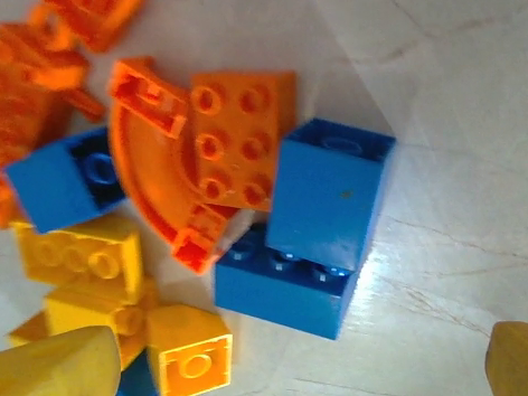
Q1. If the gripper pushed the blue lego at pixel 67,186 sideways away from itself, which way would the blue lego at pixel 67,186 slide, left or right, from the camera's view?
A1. Left.

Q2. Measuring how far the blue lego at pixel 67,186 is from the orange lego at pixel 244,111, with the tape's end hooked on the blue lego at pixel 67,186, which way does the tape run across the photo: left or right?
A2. Right.

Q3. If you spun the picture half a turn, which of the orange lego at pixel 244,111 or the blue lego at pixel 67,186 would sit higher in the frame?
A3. The blue lego.

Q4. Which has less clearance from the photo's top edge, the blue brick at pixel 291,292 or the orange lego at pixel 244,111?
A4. The orange lego.

